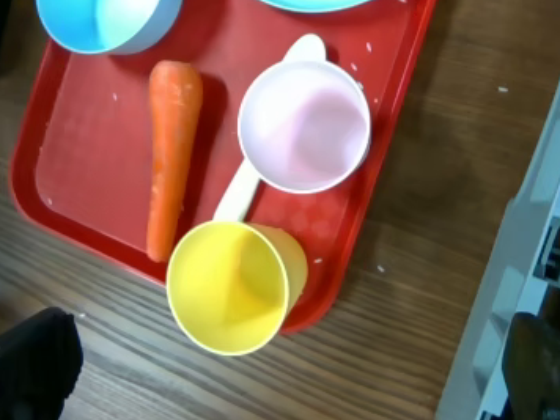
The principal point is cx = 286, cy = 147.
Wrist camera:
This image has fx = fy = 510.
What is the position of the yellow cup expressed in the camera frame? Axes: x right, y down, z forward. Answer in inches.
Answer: (-1.3, 3.4, 14.0)
